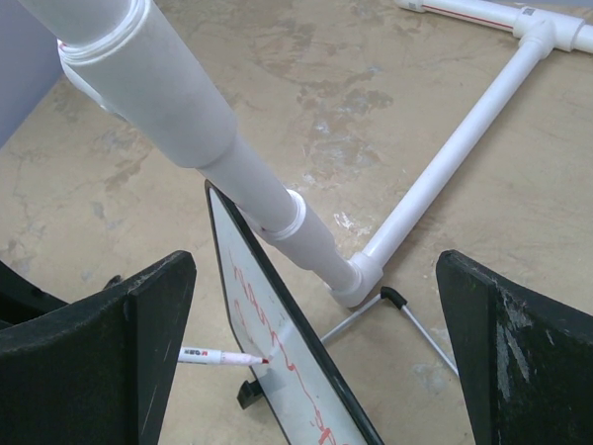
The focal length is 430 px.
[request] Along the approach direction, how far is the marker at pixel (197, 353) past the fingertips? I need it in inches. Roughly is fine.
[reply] 2 in.
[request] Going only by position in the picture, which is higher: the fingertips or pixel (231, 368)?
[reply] The fingertips.
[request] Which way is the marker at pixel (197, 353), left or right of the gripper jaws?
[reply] Left.
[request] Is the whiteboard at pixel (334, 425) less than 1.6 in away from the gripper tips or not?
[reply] No.
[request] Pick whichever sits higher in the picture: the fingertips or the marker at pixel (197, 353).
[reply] The fingertips.
